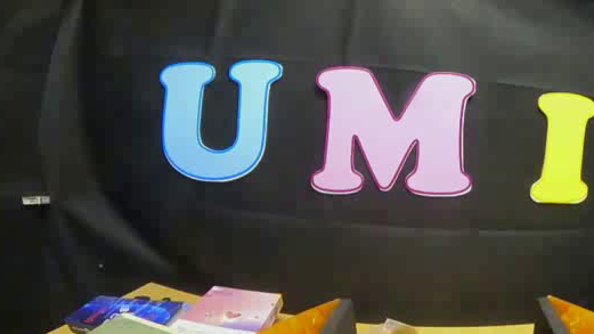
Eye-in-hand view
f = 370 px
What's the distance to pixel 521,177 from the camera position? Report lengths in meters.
0.728 meters

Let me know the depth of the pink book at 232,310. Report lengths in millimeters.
676 millimeters

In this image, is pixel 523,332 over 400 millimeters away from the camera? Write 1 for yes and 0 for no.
1

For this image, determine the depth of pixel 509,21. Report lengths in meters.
0.713 meters

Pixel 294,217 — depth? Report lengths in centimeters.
87.0 centimeters

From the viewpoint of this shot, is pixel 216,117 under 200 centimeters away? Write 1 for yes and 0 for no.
1

